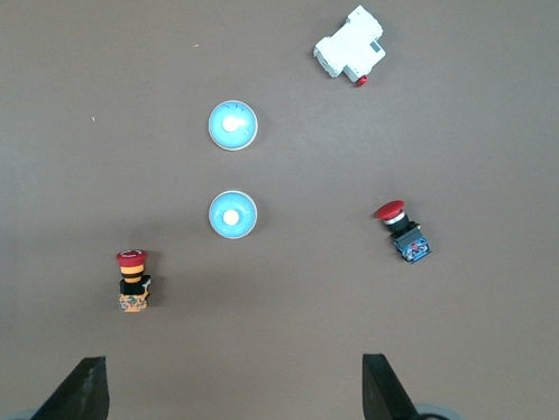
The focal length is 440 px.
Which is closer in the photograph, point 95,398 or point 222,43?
point 95,398

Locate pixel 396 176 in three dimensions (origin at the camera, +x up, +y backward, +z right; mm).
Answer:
(44, -581, 155)

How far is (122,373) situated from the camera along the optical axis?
0.603m

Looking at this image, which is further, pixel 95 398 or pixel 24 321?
pixel 24 321

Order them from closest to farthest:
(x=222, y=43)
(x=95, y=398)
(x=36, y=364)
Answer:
(x=95, y=398) → (x=222, y=43) → (x=36, y=364)

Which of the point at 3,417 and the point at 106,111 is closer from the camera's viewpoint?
the point at 106,111

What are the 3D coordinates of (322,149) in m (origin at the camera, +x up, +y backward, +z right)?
(0.079, -0.576, 0.057)

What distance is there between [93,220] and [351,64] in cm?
39.4

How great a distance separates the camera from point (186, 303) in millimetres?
594

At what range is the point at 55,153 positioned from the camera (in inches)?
22.40

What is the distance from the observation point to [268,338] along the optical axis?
1.973ft

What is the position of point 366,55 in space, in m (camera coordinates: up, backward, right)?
(0.188, -0.531, 0.106)

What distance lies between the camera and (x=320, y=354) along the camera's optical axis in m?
0.605

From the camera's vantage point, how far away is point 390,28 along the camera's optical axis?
561mm

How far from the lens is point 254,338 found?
23.67 inches

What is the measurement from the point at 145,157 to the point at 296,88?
22.1 cm

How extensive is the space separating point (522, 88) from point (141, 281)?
0.558m

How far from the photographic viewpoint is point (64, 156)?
570 millimetres

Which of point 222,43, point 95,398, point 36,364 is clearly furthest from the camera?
point 36,364

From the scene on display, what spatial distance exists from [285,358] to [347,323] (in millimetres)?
98

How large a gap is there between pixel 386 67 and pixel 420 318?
0.339 meters

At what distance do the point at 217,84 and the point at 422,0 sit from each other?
0.937 feet

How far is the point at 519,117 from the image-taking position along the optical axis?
0.576 meters
